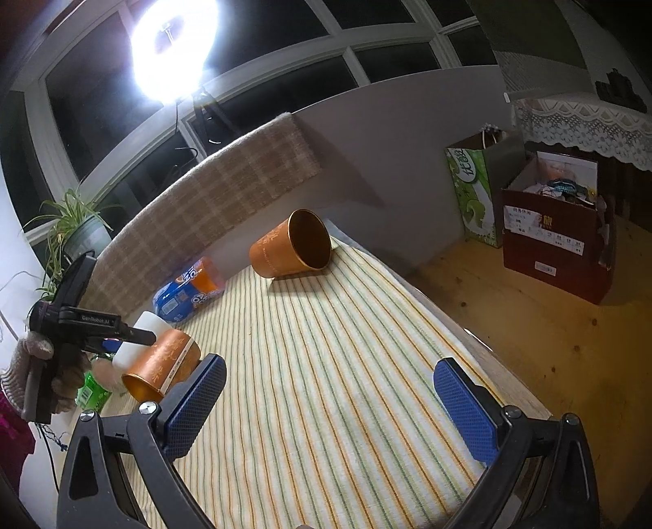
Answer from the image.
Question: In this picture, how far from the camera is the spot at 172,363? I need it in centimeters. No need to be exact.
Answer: 21 centimeters

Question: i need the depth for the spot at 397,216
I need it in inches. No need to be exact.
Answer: 20 inches

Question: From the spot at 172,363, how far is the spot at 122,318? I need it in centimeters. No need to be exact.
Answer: 32 centimeters

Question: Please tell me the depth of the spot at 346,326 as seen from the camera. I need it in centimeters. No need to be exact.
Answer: 21 centimeters

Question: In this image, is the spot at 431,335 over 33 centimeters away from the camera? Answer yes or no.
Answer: No

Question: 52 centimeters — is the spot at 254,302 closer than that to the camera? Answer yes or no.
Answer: Yes

